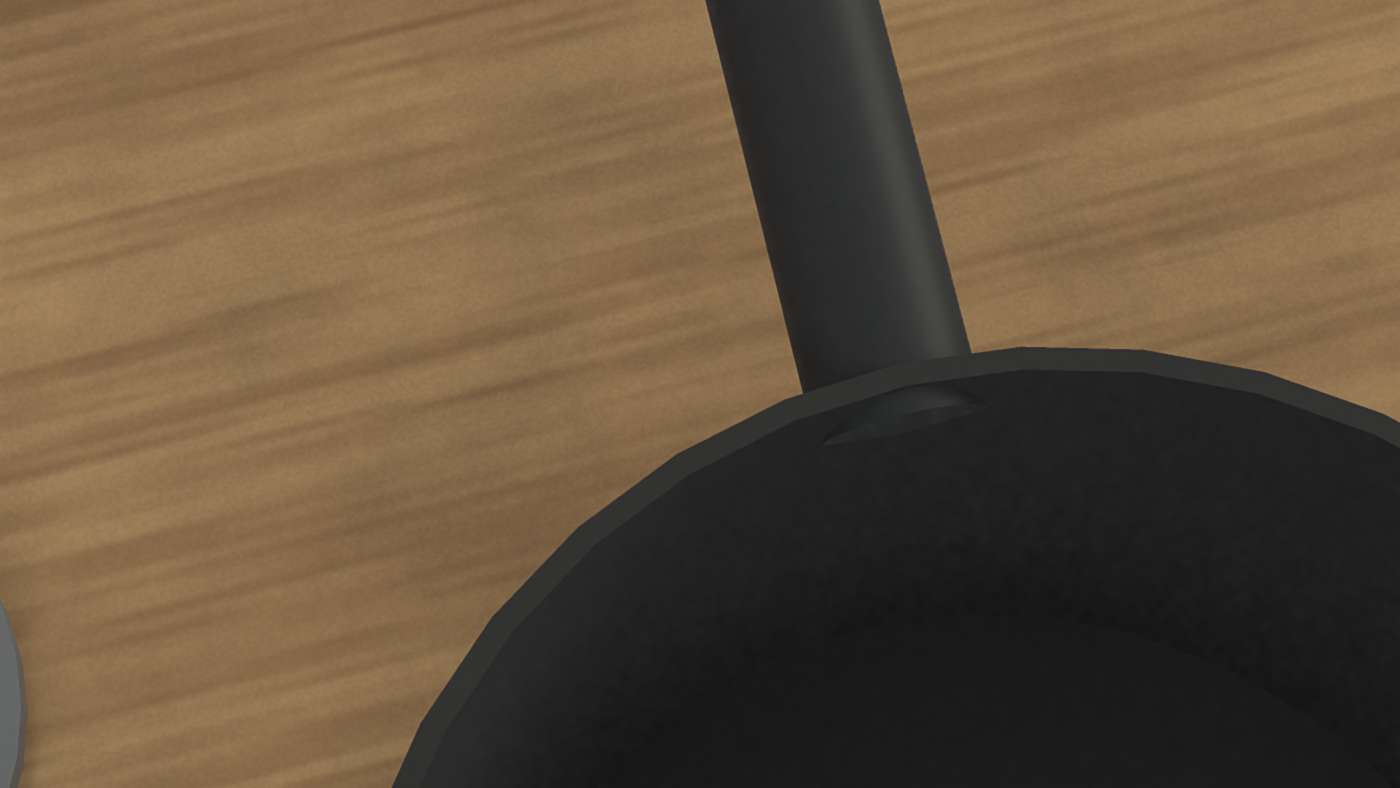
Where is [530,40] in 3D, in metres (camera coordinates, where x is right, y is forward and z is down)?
(-0.029, 0.431, -0.061)

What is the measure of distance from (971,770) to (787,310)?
0.318 feet

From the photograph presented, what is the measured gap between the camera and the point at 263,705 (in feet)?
1.27

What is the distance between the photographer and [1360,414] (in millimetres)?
302

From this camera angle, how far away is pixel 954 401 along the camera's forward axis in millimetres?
306

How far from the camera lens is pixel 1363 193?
0.42 meters

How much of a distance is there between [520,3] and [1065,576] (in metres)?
0.14

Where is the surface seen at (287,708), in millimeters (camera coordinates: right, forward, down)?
(-63, 386, 48)

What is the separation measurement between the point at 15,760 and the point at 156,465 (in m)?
0.05

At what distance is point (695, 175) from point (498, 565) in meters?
0.07

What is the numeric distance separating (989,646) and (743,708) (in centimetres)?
3.9

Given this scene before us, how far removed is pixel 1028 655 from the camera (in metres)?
0.39

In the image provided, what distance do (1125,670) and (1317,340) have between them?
6.7cm

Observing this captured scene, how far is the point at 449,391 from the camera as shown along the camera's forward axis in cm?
40.6

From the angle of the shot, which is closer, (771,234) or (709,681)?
(771,234)

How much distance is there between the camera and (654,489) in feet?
0.98

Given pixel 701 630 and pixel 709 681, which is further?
pixel 709 681

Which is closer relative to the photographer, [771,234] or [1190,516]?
[771,234]

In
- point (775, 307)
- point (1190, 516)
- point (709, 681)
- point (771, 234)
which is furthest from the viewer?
point (775, 307)

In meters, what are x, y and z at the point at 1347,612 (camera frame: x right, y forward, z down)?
(0.089, 0.345, 0.030)

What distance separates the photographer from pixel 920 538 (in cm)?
35.4

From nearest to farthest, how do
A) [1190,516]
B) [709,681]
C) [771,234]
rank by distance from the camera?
[771,234] → [1190,516] → [709,681]

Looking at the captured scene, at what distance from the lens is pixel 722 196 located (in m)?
0.42
